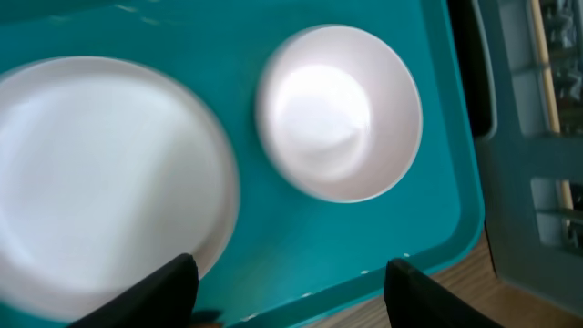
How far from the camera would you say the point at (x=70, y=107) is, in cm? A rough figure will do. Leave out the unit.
21
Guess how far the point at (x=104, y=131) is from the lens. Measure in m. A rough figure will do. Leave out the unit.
0.21
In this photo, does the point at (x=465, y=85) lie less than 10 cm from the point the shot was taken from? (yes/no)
No.
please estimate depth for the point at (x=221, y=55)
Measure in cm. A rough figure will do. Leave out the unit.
23
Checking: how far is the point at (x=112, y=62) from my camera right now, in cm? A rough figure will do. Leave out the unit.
21
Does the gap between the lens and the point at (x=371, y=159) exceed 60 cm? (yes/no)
No.
